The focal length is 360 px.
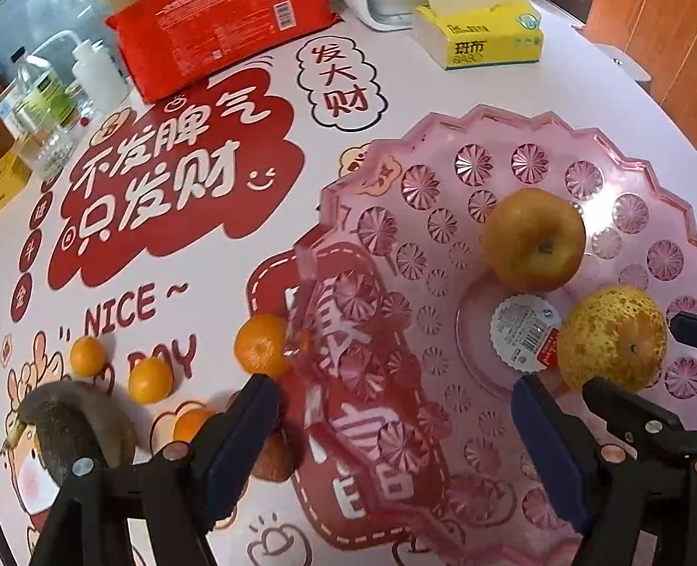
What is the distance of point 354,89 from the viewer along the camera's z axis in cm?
33.3

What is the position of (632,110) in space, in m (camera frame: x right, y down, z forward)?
(0.332, -0.211, 0.286)

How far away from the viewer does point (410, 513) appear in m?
0.123

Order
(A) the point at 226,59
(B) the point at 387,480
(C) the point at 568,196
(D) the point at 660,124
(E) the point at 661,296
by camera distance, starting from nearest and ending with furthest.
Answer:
(B) the point at 387,480 → (E) the point at 661,296 → (C) the point at 568,196 → (D) the point at 660,124 → (A) the point at 226,59

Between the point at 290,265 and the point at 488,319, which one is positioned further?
the point at 290,265

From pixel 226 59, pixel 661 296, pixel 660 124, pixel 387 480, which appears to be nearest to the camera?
pixel 387 480

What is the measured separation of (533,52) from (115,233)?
50.1 cm

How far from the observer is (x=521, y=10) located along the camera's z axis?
0.283 m

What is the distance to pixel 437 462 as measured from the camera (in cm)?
15.4

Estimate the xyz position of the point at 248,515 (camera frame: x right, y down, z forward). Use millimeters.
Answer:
(-68, 147, 186)

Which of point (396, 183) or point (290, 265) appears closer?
point (396, 183)

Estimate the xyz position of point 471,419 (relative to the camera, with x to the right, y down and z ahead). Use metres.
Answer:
(0.069, 0.078, 0.184)

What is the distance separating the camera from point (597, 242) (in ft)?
0.675

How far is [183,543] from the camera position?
4.9 cm

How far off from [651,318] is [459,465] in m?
0.130

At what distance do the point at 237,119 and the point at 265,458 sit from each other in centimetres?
32.1

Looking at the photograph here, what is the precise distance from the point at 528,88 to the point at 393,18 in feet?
0.657

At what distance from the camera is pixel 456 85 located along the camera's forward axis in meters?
0.320

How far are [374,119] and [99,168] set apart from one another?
34.5 cm

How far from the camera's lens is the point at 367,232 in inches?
7.92

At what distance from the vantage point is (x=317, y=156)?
11.64 inches

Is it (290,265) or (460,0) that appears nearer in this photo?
(290,265)

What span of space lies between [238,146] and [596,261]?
325 millimetres
